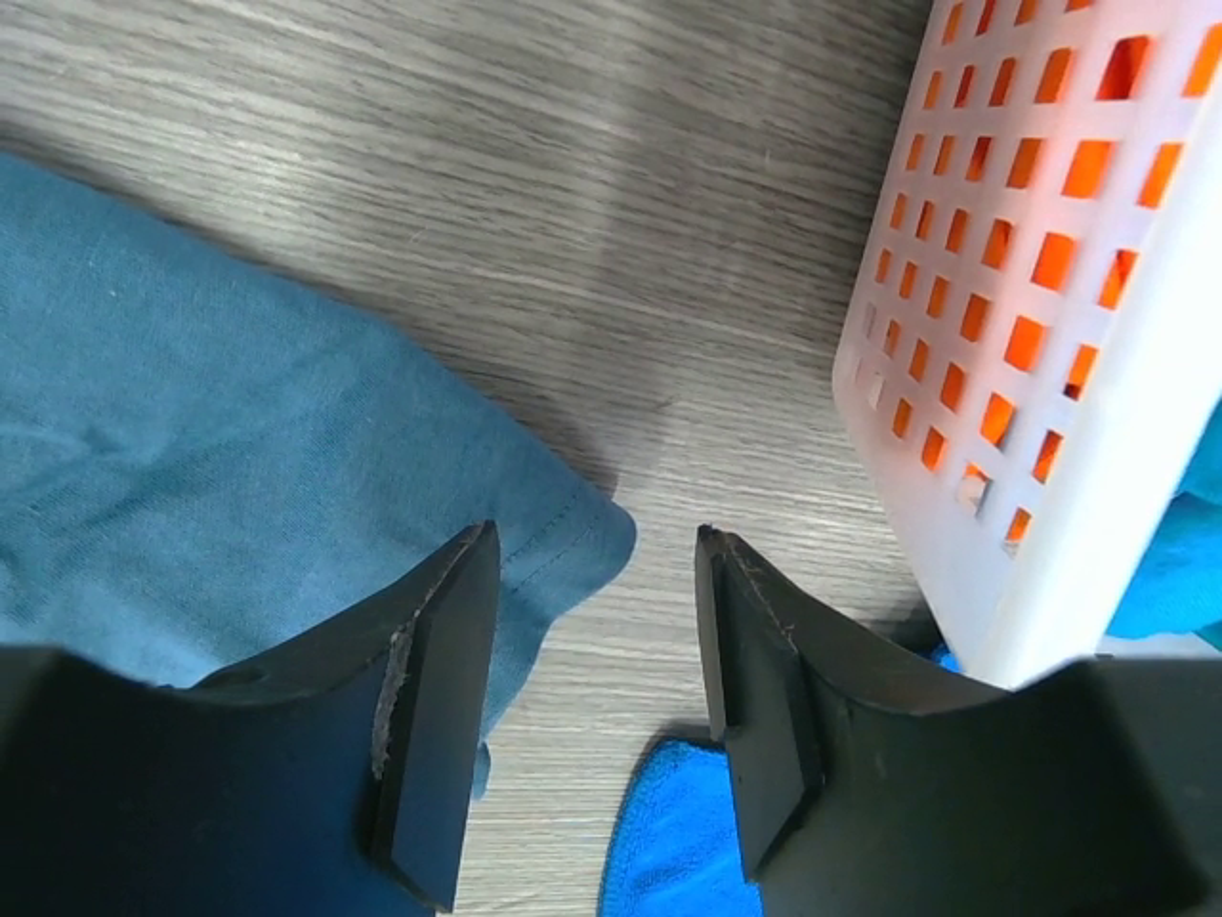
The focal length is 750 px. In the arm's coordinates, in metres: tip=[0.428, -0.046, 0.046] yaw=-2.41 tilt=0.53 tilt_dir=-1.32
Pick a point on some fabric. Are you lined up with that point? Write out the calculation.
Fabric: at (1173, 597)
Spot straight below the gripper: (577, 503)
Error right in the image ≈ 0.075 m
Error up in the image ≈ 0.013 m (measured parallel to the ground, though from here the point appears below the landing spot)
Image right, in the arm's axes = (cos(yaw), sin(yaw)) = (cos(-2.41), sin(-2.41)) = (-0.744, -0.668)
Image up, in the arm's axes = (-sin(yaw), cos(yaw)) = (0.668, -0.744)
Move = error right * image right + error up * image up = 0.075 * (-0.744, -0.668) + 0.013 * (0.668, -0.744) = (-0.047, -0.060) m
Target = tip + move = (0.428, -0.046) + (-0.047, -0.060) = (0.381, -0.106) m
Length of the move = sqrt((-0.047)^2 + (-0.060)^2) = 0.076 m
Lined up (within 0.02 m)? 0.076 >= 0.02, so no
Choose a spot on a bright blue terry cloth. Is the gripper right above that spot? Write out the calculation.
Bright blue terry cloth: at (673, 858)
Spot straight below the gripper: (577, 503)
Error right in the image ≈ 0.032 m
Error up in the image ≈ -0.136 m
Image right, in the arm's axes = (cos(yaw), sin(yaw)) = (cos(-2.41), sin(-2.41)) = (-0.744, -0.668)
Image up, in the arm's axes = (-sin(yaw), cos(yaw)) = (0.668, -0.744)
Move = error right * image right + error up * image up = 0.032 * (-0.744, -0.668) + (-0.136) * (0.668, -0.744) = (-0.115, 0.080) m
Target = tip + move = (0.428, -0.046) + (-0.115, 0.080) = (0.313, 0.034) m
Length of the move = sqrt((-0.115)^2 + 0.080^2) = 0.140 m
Lined up (within 0.02 m)? 0.140 >= 0.02, so no
